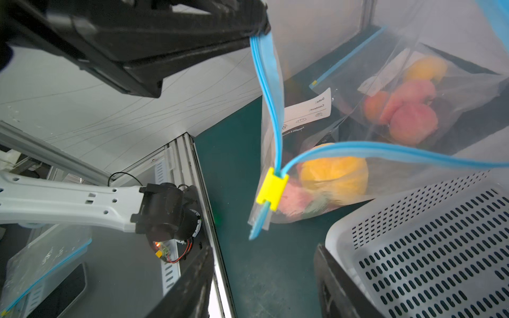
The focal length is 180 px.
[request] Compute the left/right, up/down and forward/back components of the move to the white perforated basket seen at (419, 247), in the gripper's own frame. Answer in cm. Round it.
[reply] Right by 26 centimetres, down by 17 centimetres and forward by 14 centimetres.
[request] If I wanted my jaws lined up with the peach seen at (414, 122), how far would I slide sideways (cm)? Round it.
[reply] Right by 29 centimetres.
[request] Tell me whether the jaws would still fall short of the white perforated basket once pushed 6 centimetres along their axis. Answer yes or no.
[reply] Yes.
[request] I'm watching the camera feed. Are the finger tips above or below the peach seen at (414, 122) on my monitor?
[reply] Below.
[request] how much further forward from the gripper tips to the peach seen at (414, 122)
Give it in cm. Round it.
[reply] 27 centimetres.
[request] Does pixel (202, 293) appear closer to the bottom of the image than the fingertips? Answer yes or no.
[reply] Yes.
